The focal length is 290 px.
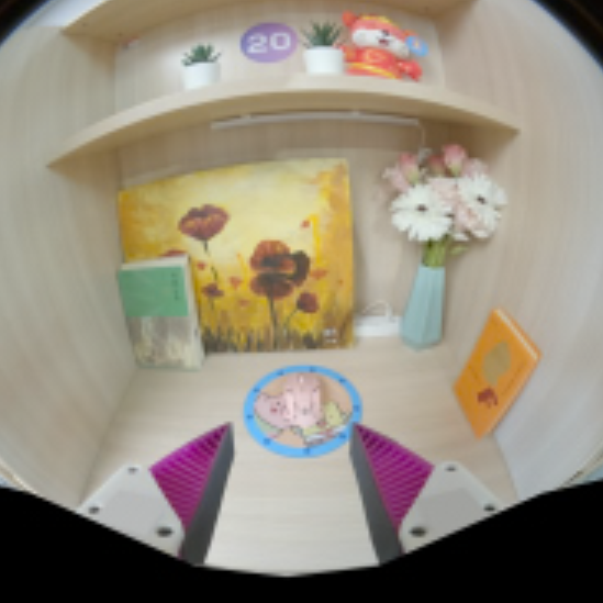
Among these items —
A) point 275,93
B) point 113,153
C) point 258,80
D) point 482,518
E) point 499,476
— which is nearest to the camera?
point 482,518

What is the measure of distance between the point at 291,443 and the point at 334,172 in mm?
487

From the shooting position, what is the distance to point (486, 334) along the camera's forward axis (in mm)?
415

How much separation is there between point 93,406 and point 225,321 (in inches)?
13.31

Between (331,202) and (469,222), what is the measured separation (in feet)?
0.843

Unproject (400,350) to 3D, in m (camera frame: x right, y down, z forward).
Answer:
(0.224, 0.109, 0.619)

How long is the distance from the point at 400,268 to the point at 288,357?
33.5 centimetres

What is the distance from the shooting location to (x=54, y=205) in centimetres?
32.4

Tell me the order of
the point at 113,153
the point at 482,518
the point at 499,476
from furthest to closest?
the point at 113,153, the point at 499,476, the point at 482,518

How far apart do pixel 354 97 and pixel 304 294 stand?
0.385m

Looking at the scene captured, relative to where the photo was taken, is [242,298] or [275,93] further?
[242,298]

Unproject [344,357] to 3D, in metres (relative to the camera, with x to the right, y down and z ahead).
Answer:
(0.094, 0.120, 0.614)

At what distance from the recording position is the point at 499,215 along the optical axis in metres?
0.387

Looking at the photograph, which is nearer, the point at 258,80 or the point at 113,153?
the point at 258,80

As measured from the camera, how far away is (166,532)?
0.057 m

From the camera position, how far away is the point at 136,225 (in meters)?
0.540

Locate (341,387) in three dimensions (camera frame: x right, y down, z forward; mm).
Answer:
(78, 164, 537)

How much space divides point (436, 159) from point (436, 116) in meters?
0.089

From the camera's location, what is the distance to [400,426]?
1.474 ft

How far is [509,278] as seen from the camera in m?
0.385

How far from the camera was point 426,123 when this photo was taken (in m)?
0.484

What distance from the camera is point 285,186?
1.687 ft
